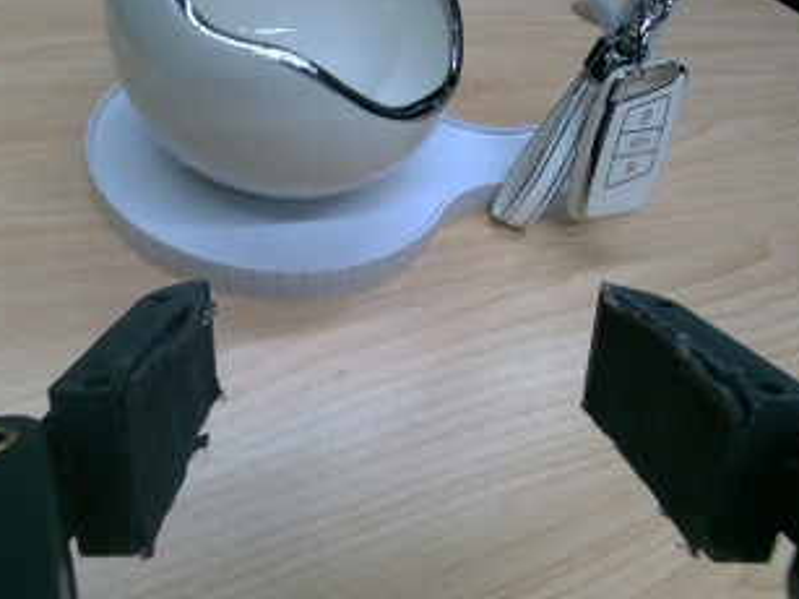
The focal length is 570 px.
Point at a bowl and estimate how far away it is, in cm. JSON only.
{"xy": [290, 71], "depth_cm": 17.0}
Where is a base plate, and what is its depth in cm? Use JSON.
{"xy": [274, 248], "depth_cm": 22.4}
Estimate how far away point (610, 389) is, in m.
0.094
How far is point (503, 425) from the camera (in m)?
0.206
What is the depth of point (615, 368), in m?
0.092
